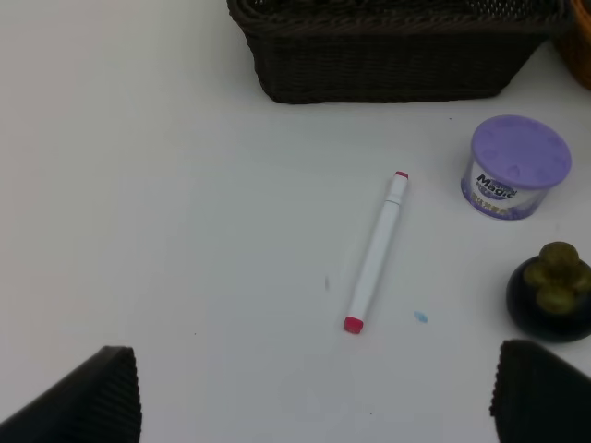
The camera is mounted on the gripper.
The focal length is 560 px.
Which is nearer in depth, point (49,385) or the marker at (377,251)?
point (49,385)
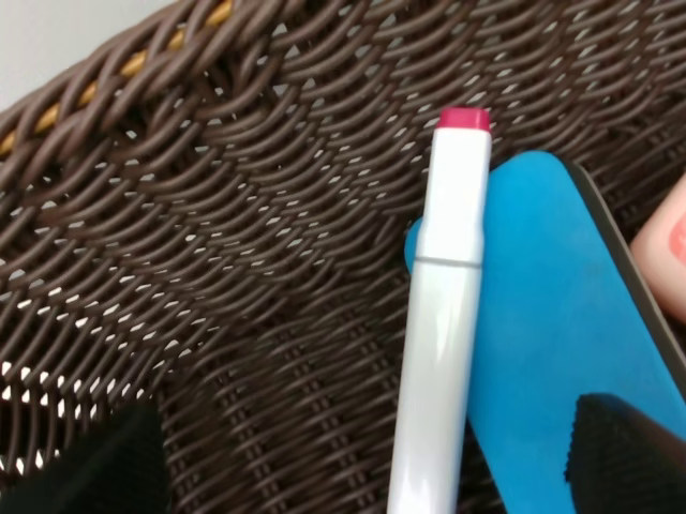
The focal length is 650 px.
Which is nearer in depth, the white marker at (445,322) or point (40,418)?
white marker at (445,322)
